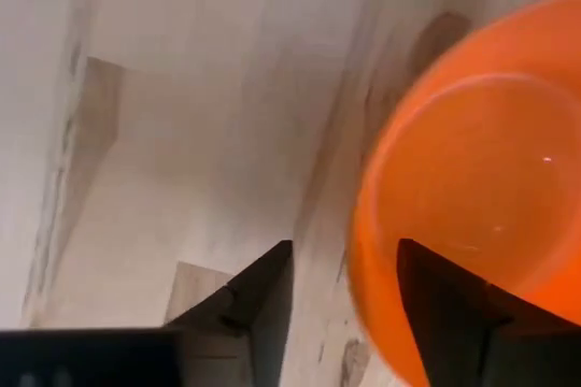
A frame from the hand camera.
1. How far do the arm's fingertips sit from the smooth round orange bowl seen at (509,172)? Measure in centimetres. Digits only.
6.7
